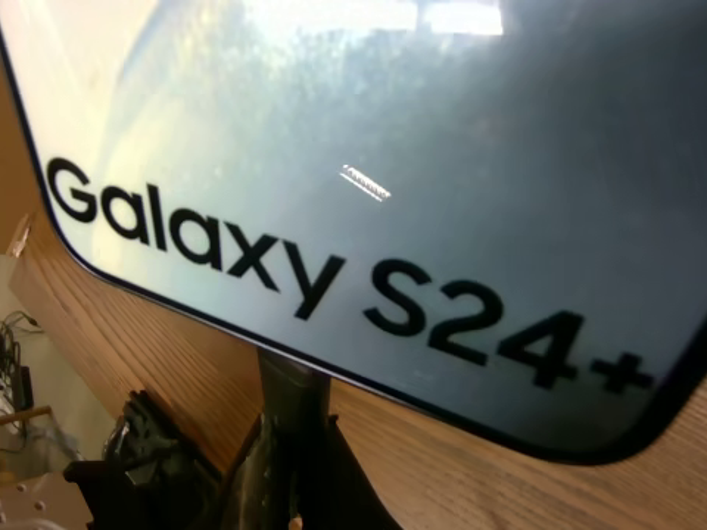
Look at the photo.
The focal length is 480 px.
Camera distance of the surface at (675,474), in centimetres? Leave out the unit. 30.6
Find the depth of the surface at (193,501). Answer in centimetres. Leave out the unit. 42.5
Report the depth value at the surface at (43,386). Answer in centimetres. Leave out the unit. 218.6
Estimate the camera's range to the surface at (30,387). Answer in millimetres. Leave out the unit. 2243
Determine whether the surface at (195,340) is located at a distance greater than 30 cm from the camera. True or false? True
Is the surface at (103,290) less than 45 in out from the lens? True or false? True
